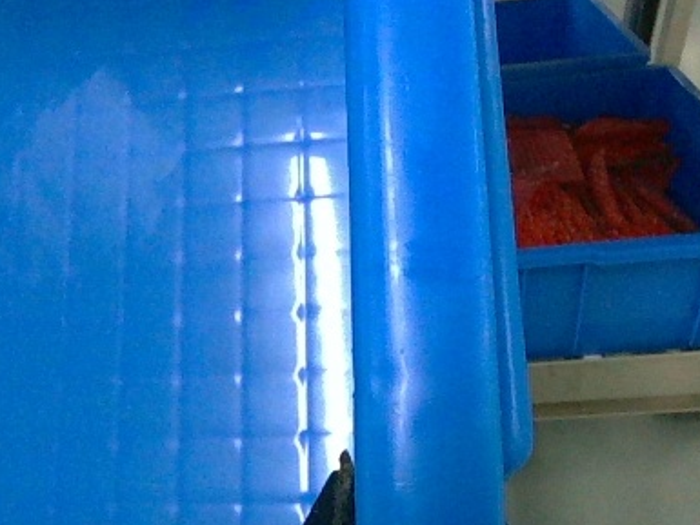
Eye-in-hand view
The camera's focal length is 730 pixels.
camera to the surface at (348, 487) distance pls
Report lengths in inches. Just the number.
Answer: 3.3
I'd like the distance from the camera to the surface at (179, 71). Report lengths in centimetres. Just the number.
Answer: 27.7
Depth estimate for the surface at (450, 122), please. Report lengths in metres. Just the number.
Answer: 0.088
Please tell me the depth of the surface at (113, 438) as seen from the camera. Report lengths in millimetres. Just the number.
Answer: 235
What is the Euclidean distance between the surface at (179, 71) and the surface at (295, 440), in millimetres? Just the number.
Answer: 145
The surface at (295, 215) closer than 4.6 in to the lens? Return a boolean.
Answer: false
